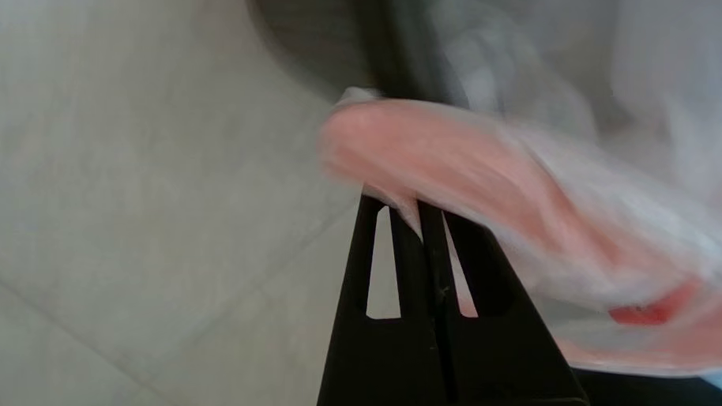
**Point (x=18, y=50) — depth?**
30.8 cm

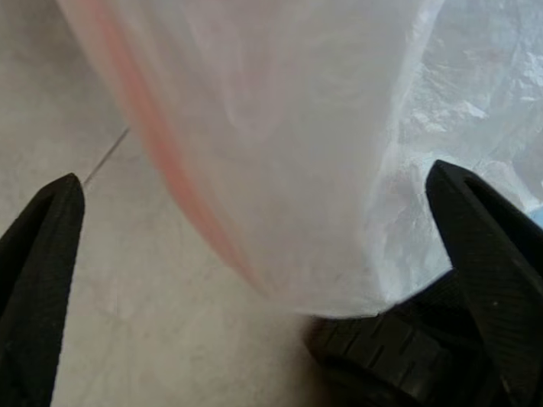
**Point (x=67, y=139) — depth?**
30.4 cm

